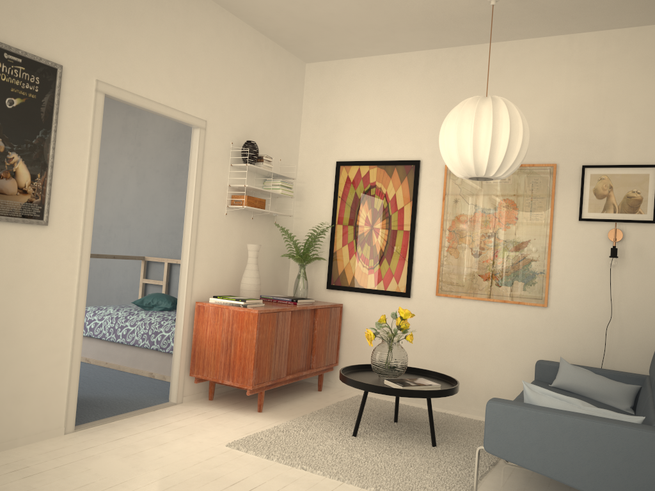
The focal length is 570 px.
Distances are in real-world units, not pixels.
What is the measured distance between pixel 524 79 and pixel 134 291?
4392 millimetres

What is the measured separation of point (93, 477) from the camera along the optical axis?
105 inches

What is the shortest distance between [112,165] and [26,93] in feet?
12.0

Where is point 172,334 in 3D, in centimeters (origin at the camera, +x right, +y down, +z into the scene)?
(-127, 76, 464)

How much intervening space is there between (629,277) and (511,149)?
4.59 feet

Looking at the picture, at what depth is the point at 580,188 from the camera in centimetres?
409

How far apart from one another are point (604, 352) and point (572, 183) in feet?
3.98

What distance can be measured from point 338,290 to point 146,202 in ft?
8.26

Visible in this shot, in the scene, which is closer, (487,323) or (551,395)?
(551,395)

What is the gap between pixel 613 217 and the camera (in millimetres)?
3964

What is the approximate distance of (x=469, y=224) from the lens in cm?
444

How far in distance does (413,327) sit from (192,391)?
1.80 metres

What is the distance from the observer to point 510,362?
13.9ft

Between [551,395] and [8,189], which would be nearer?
[551,395]

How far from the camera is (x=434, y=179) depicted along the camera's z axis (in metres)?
4.61

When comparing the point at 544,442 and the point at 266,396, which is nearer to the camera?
the point at 544,442

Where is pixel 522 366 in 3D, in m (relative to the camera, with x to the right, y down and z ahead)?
(1.44, 0.92, 4.20)

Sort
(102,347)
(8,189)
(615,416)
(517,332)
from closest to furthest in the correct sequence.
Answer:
(615,416) → (8,189) → (517,332) → (102,347)

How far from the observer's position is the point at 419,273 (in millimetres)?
4624

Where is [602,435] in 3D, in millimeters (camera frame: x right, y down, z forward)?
(1150, 814, 2374)

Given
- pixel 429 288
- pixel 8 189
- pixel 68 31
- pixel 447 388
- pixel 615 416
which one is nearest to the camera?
pixel 615 416

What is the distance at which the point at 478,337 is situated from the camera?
4362 mm

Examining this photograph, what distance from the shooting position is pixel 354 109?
197 inches
